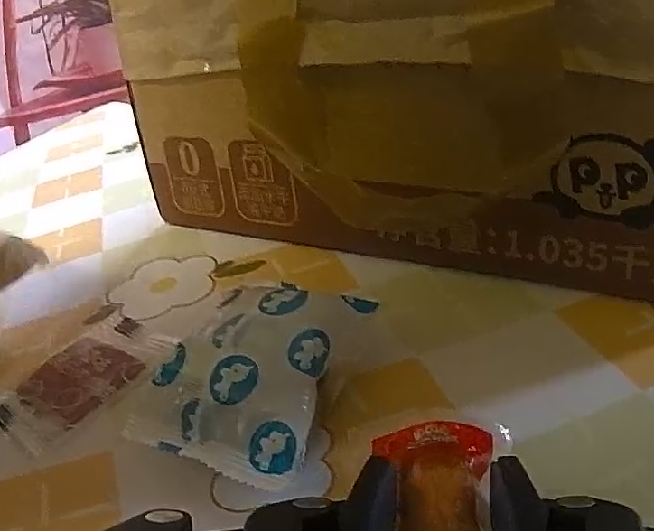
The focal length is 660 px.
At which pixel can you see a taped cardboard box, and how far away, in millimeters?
(444,25), 239 millimeters

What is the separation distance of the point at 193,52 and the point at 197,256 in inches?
4.15

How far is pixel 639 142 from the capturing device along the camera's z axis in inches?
8.74

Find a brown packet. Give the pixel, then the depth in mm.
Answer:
(83,382), 268 mm

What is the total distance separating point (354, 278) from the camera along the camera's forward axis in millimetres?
308

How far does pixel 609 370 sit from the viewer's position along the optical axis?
0.726 ft

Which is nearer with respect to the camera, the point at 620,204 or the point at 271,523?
the point at 271,523

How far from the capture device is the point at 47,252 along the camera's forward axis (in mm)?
397

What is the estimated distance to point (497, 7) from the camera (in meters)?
0.225

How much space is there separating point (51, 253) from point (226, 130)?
0.149 m

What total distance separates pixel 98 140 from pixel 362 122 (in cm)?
41.1

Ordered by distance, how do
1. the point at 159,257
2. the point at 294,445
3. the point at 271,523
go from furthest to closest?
the point at 159,257 > the point at 294,445 > the point at 271,523

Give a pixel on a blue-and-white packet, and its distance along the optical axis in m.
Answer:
(255,395), 0.209 m

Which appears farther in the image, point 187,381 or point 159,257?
point 159,257

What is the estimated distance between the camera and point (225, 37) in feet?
0.983

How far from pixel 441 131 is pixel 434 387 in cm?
10.1

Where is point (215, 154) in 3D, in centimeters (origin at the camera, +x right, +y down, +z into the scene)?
(-5.8, -5.7, 34.2)

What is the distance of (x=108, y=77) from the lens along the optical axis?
1.181 metres

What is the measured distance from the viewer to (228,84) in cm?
31.4

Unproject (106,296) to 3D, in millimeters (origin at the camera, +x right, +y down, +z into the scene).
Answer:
(-114, 15, 334)
